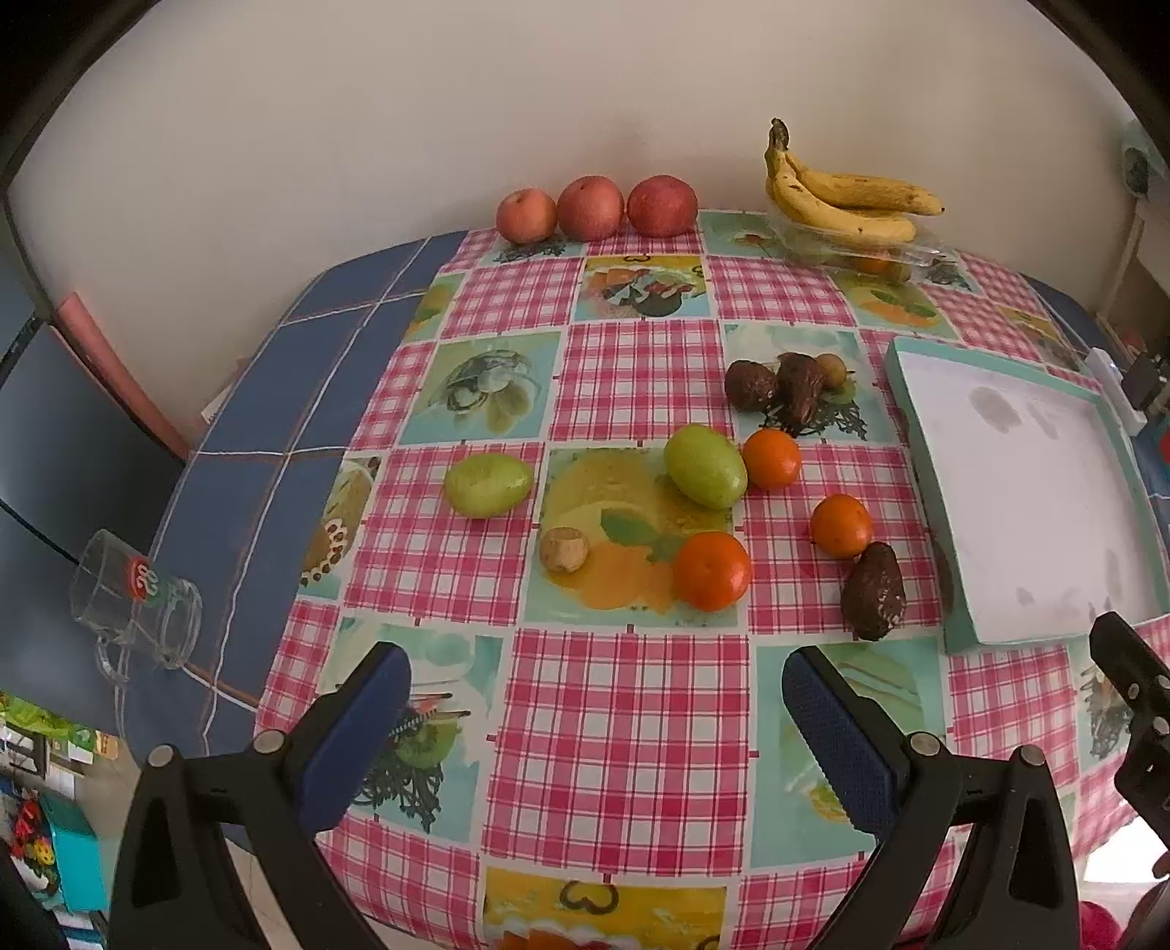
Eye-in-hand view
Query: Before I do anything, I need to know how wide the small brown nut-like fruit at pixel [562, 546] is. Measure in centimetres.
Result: 2.6 cm.
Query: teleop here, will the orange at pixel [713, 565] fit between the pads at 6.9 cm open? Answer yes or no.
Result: Yes.
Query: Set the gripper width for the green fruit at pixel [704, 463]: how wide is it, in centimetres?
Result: 5.0 cm.
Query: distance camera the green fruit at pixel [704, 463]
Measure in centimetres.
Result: 23.5 cm.
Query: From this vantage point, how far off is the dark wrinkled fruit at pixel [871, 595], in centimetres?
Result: 19.1 cm.
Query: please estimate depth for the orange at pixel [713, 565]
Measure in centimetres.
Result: 20.9 cm.
